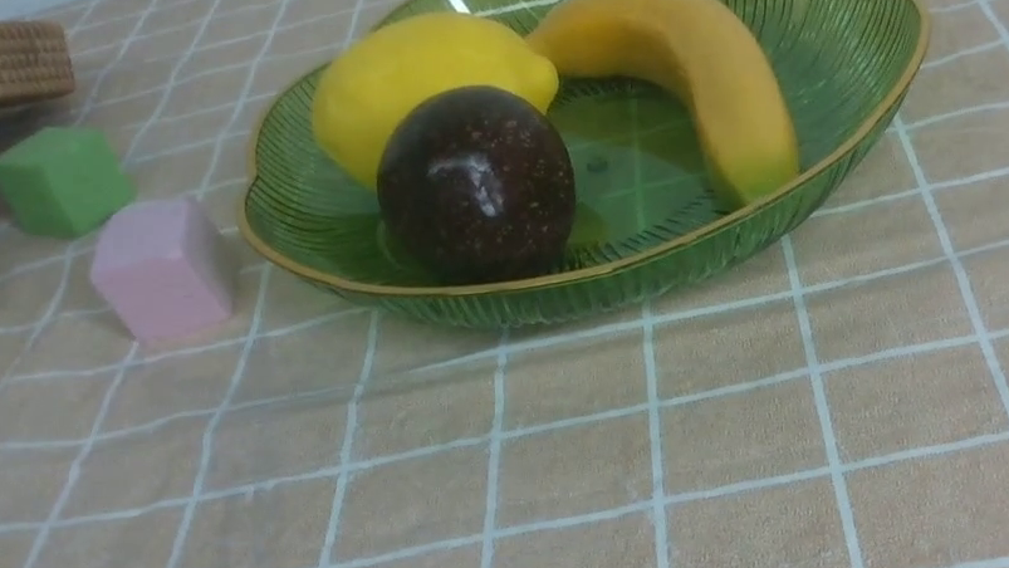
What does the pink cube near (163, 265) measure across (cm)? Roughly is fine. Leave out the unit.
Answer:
5
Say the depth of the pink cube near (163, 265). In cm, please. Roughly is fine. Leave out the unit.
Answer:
39
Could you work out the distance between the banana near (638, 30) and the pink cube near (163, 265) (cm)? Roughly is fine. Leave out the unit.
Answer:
19
